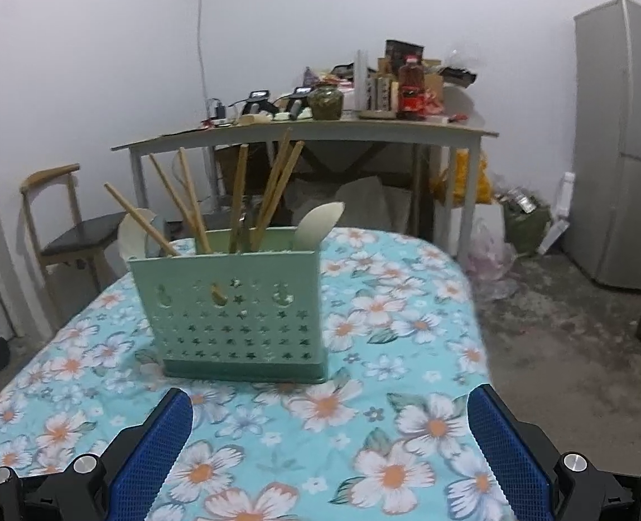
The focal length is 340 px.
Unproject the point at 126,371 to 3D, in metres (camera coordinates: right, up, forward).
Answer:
(-0.225, -0.121, 0.333)

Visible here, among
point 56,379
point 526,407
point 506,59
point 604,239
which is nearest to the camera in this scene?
point 56,379

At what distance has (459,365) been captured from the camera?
32.6 centimetres

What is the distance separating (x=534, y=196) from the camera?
5.612 feet

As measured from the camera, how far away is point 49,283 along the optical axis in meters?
1.074

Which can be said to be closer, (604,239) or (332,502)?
(332,502)

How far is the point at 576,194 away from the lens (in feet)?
5.467

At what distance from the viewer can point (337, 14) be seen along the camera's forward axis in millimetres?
1776

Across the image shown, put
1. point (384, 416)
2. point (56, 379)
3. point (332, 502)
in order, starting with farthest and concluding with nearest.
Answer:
point (56, 379) → point (384, 416) → point (332, 502)

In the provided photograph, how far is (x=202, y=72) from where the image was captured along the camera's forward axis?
2128 millimetres

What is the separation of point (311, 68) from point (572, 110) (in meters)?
1.644

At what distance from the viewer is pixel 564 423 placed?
739 millimetres

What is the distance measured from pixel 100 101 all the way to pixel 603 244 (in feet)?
8.869

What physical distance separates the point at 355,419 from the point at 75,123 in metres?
1.735

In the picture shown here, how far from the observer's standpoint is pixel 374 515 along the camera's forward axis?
0.189m

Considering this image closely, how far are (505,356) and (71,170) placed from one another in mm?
1950

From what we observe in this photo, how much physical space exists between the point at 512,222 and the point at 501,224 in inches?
6.24

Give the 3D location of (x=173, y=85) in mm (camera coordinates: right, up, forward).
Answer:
(-953, 1159, 1883)

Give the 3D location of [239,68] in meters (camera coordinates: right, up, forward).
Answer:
(-0.564, 1.341, 2.066)

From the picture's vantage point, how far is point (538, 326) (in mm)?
1174

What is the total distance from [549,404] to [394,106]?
3.847ft

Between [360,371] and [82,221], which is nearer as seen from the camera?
[360,371]

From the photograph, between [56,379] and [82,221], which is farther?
[82,221]
